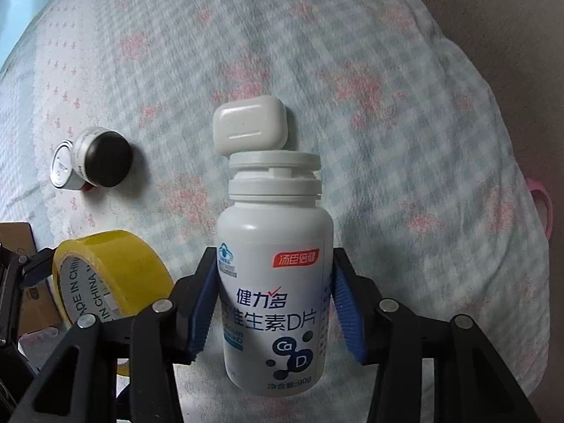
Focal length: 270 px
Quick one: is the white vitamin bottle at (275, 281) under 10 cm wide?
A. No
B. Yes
B
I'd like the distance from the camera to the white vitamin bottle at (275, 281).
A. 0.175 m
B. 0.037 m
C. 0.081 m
C
